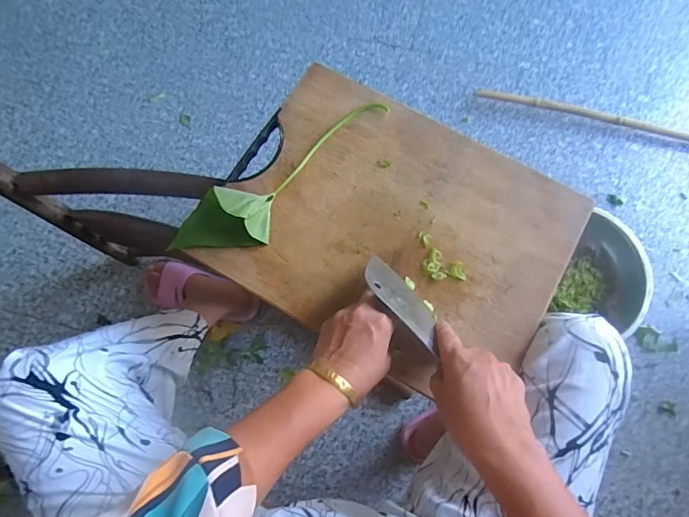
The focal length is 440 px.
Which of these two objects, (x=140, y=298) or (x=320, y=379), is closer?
(x=320, y=379)

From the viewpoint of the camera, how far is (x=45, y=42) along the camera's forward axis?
1138mm

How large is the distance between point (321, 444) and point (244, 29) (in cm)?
98.0

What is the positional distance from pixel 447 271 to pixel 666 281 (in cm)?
62.8

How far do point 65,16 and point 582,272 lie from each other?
1.38 m

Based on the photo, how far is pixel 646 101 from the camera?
95.1 cm

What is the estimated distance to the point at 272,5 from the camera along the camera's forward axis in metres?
1.12

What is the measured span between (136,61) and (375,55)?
58.3cm

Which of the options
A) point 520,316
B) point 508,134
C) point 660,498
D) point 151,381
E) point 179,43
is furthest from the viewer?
point 179,43

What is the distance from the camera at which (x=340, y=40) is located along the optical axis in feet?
3.48

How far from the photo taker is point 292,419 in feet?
1.14

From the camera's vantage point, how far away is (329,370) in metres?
0.38

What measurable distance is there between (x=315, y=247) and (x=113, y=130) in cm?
78.0

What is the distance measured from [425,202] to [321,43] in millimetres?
724

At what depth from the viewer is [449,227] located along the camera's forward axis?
50.8 centimetres

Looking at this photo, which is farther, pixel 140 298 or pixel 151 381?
pixel 140 298

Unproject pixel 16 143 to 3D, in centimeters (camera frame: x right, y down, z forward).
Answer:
(-74.7, -26.2, 104.8)

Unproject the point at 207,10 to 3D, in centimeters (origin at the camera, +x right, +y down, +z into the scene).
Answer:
(-34.2, -62.5, 112.7)

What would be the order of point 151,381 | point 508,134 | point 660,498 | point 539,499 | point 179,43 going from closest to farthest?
point 539,499, point 151,381, point 660,498, point 508,134, point 179,43

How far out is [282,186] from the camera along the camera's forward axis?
526 millimetres

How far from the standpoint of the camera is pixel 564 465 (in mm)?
387

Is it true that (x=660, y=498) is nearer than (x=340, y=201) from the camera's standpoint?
No

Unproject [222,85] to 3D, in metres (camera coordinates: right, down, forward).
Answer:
(-0.287, -0.410, 1.056)
